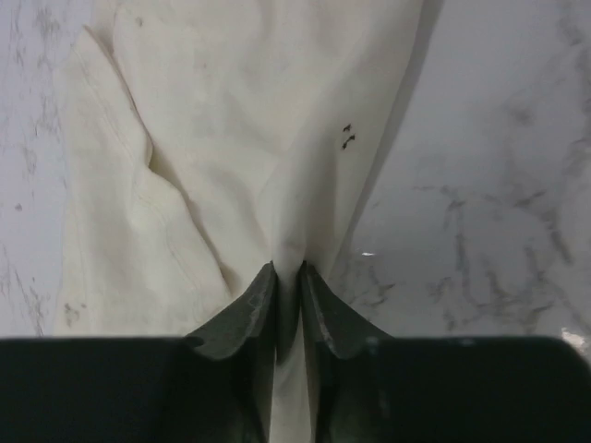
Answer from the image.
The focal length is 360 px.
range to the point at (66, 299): 231 millimetres
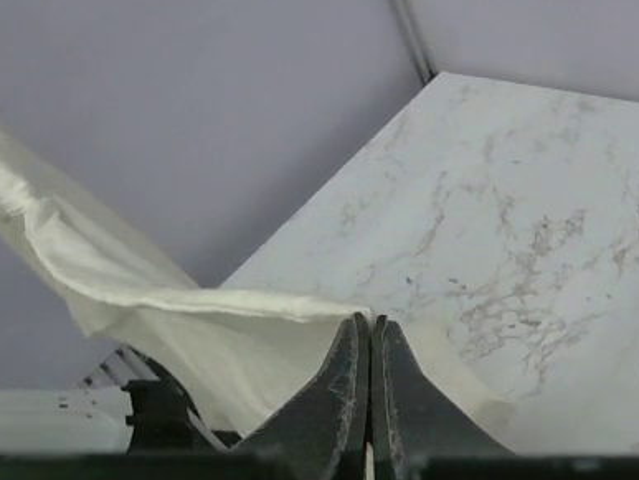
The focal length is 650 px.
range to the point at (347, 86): 1138 millimetres
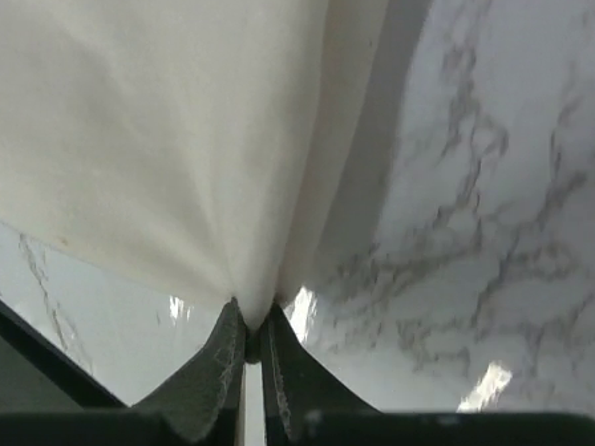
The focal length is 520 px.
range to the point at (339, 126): 126 millimetres
